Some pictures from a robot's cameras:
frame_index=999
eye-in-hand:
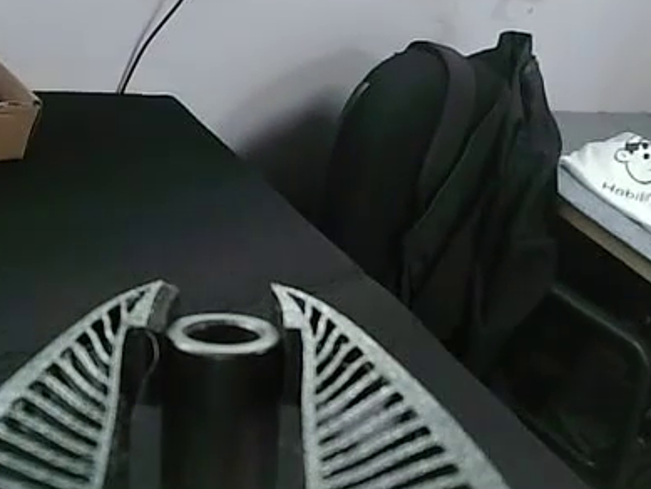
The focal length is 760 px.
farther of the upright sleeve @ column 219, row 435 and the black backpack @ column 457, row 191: The black backpack.
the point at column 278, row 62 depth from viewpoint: 0.909m.
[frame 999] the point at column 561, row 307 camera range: 1.195m.
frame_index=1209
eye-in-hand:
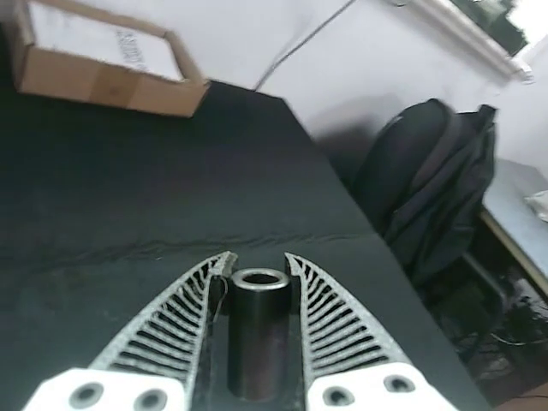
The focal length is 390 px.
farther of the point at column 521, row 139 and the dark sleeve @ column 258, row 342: The point at column 521, row 139.
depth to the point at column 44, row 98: 0.380m.
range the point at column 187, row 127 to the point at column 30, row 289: 0.282m.
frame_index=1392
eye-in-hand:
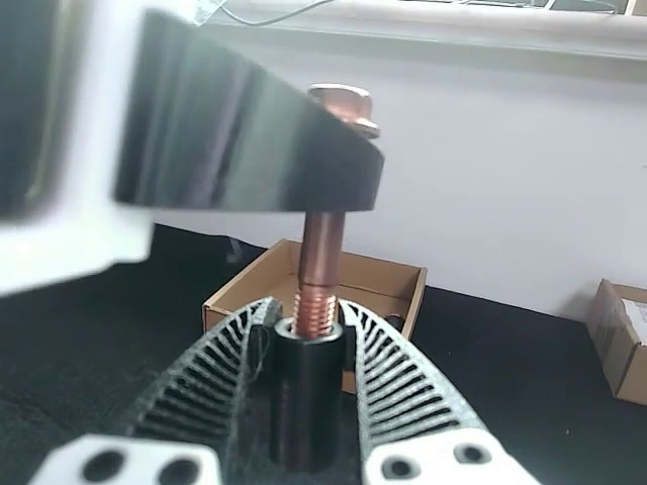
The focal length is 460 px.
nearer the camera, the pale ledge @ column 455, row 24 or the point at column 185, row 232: The pale ledge @ column 455, row 24.
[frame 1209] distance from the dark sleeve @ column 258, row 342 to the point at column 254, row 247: 0.292m.
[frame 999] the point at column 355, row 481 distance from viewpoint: 0.092m.
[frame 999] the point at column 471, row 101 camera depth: 0.980m.
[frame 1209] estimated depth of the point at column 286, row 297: 0.119m.
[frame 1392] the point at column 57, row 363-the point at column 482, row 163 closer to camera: The point at column 57, row 363.
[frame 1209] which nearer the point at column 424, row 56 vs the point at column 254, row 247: The point at column 254, row 247.
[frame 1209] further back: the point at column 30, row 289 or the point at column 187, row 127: The point at column 187, row 127.
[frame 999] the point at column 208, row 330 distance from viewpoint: 0.125m.
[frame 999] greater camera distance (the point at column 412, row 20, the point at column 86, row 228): The point at column 412, row 20.
